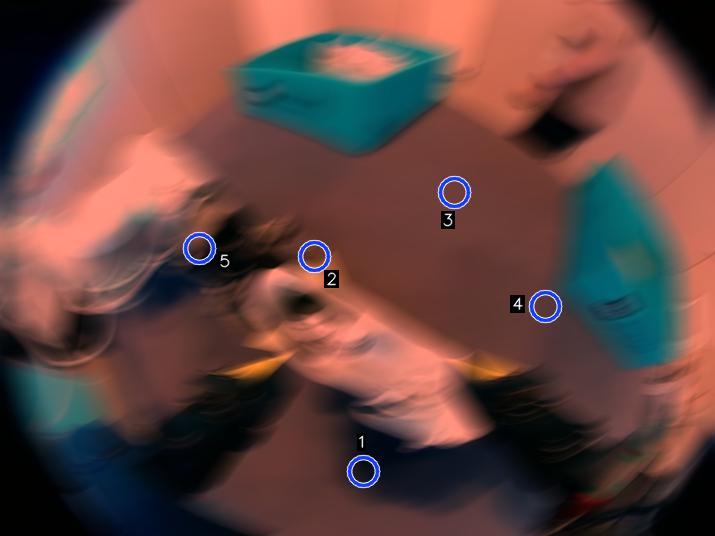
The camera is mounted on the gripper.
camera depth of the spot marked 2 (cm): 25.3
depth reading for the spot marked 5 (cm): 16.2
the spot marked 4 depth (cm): 29.7
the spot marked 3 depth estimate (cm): 35.1
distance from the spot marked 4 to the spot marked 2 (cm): 34.7
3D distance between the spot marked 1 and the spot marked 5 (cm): 31.0
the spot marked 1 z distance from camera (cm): 22.1
